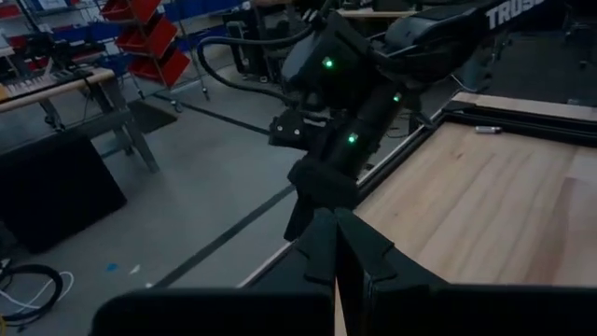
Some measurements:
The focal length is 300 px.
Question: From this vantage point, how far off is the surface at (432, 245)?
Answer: 43.5cm

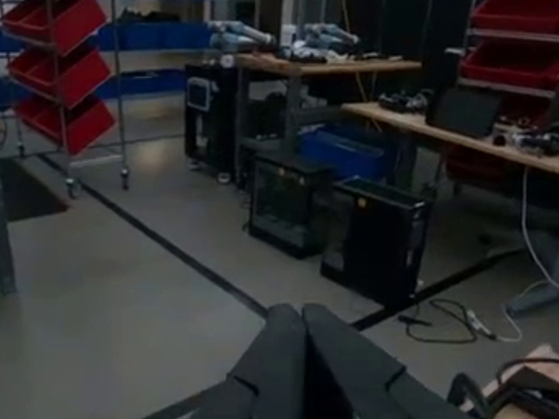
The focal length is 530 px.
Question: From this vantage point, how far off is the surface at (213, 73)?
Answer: 409.7cm

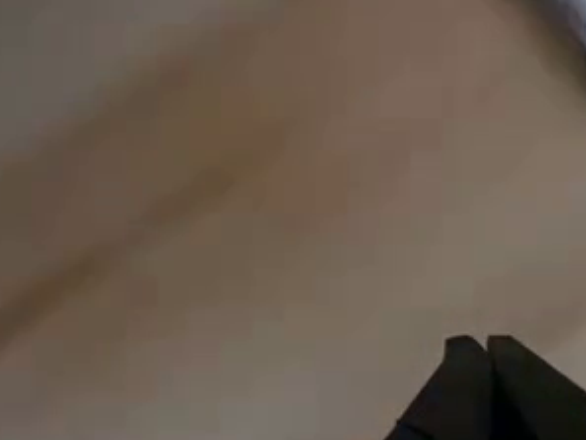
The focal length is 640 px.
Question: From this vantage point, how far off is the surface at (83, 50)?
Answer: 12.3cm

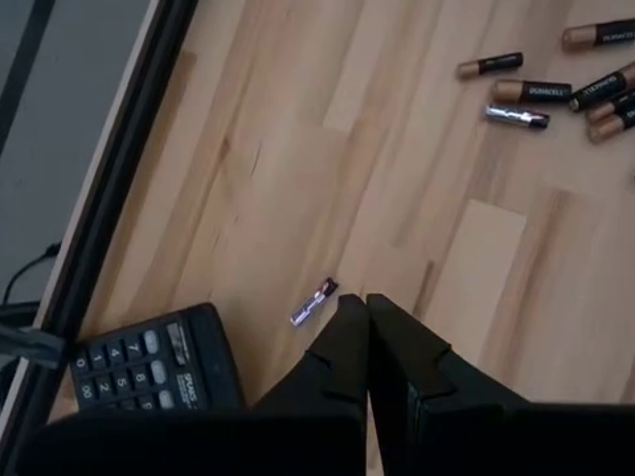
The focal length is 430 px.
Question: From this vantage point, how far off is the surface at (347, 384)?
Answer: 6.3cm

